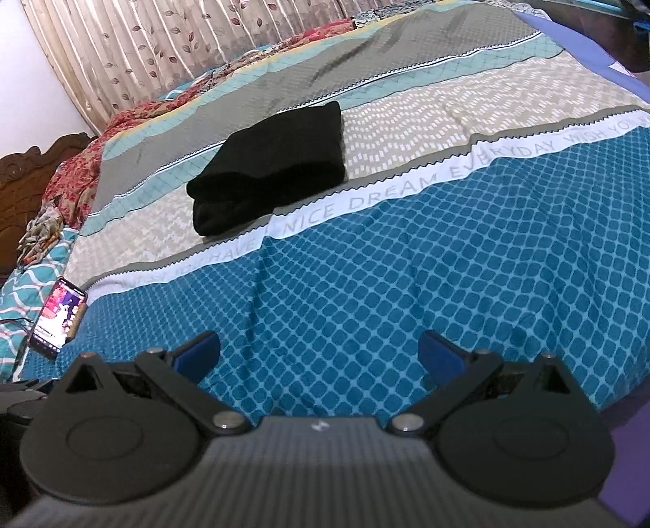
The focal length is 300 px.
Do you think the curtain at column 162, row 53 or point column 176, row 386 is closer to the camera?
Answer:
point column 176, row 386
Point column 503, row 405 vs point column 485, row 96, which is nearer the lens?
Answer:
point column 503, row 405
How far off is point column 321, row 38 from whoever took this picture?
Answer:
0.723 metres
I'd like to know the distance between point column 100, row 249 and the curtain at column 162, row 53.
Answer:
1.026 metres
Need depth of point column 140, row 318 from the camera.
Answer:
0.346 metres
